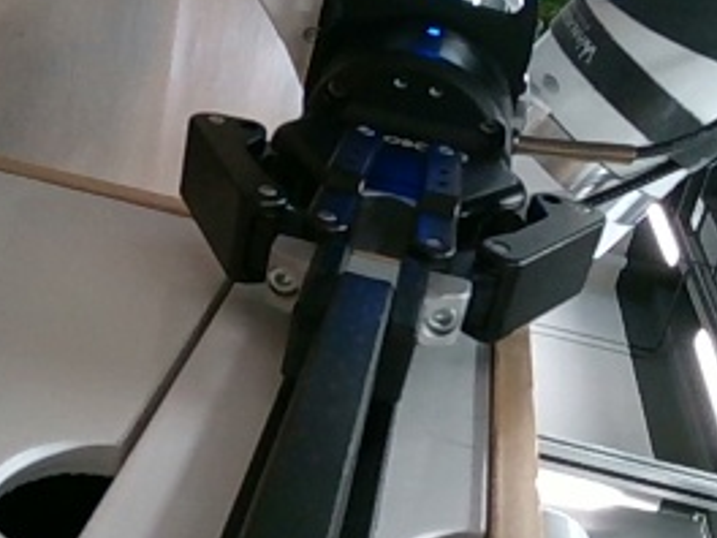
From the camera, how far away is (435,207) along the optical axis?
0.29 m

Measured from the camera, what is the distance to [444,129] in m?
0.32

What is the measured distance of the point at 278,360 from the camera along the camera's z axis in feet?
0.94

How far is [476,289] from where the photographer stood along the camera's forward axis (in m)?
0.30

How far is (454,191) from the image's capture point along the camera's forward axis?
294 mm

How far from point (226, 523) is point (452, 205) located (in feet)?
0.37

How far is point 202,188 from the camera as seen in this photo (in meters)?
0.32

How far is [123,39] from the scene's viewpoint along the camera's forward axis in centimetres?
54.1

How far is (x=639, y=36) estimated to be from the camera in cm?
43.3

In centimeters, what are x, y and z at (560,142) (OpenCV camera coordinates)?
(8.1, -5.0, 42.0)

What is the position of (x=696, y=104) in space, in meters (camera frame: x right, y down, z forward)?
(0.141, -0.069, 0.438)

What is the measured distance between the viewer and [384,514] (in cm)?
23.1

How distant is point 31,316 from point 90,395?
41 millimetres

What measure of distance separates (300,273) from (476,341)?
0.193 feet

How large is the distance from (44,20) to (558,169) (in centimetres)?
22.0

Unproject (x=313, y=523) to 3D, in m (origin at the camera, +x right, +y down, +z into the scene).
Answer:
(-0.007, 0.041, 0.172)
